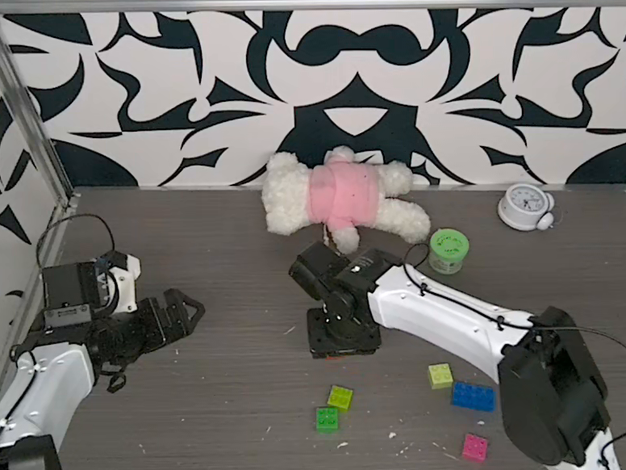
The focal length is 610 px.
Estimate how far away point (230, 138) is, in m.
1.18
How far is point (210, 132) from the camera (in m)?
1.17
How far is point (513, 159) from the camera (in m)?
1.25
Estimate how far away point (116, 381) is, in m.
0.77
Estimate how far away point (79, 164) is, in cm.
121.5
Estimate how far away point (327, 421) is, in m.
0.91
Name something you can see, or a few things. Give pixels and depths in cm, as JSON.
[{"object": "green lego brick", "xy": [327, 417], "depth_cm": 90.9}, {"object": "white alarm clock", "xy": [525, 205], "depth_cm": 116.3}, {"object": "pink lego brick", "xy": [477, 447], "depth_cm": 88.0}, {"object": "white teddy bear pink shirt", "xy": [343, 194], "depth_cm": 109.9}, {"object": "yellow-green lego brick", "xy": [440, 375], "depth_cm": 95.6}, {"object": "green lidded jar", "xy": [450, 248], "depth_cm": 107.7}]
